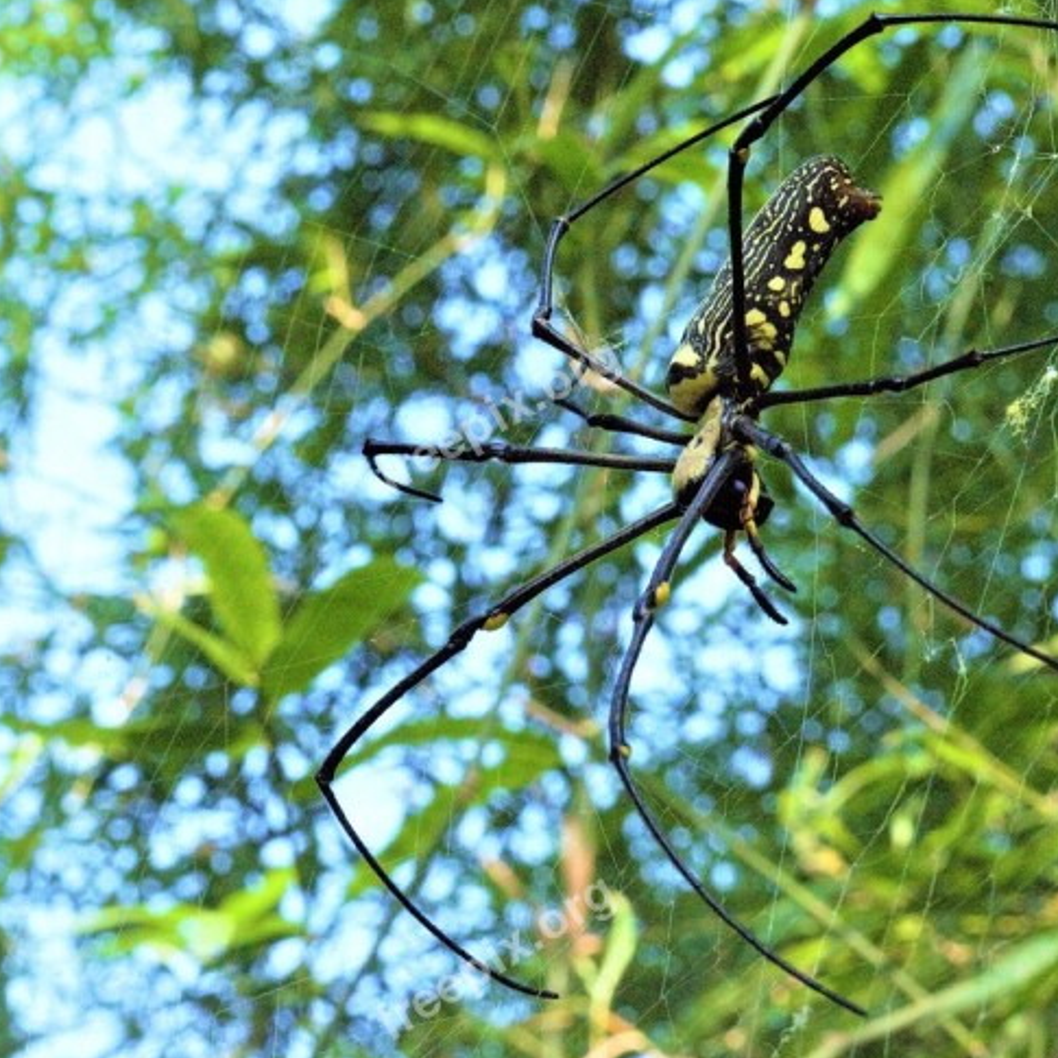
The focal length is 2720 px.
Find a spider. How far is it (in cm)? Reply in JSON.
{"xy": [718, 433], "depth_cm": 29.7}
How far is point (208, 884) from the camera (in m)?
0.38
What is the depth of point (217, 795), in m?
0.38
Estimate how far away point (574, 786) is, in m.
0.40
